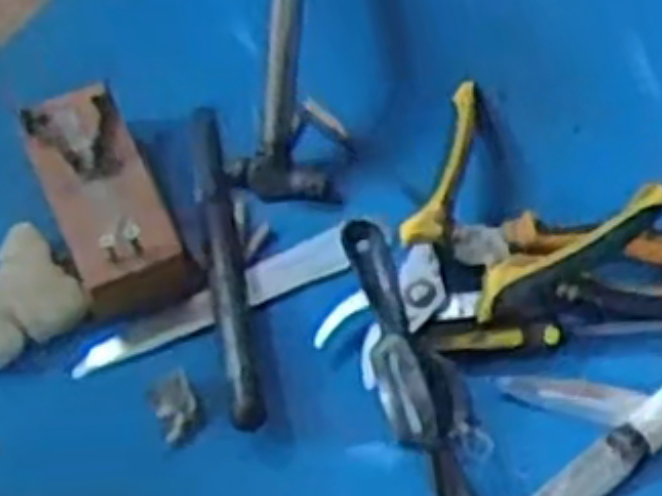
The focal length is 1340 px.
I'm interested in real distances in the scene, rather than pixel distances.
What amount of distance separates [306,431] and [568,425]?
133mm

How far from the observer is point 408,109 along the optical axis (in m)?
0.772

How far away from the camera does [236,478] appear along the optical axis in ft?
2.191

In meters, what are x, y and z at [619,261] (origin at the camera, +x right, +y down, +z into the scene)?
(0.157, 0.007, 0.721)

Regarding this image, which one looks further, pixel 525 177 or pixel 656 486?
pixel 525 177

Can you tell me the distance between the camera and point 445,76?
758 millimetres

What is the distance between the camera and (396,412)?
0.660 meters

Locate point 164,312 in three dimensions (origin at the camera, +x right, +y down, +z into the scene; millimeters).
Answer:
(-89, 35, 732)

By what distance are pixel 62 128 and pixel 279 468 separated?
0.749ft

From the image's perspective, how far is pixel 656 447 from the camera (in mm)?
664

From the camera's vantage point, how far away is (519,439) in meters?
0.671

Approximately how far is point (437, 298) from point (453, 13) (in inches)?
6.31

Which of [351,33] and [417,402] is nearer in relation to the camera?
[417,402]

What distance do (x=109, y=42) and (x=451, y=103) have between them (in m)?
0.203

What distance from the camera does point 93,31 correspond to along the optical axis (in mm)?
785

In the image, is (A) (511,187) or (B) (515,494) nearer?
(B) (515,494)

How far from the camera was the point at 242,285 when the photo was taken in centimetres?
70.4

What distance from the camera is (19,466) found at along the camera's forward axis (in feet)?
2.210

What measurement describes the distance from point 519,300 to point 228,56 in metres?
0.243

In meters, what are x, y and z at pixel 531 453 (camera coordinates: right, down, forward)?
(0.100, 0.103, 0.665)

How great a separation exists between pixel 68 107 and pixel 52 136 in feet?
0.082
